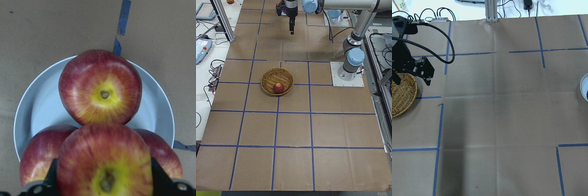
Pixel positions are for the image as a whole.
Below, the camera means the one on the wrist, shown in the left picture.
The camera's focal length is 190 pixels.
Q: How far from the tips of my gripper is the apple seen at (x=105, y=167) (meters)? No need to be exact.
A: 0.05 metres.
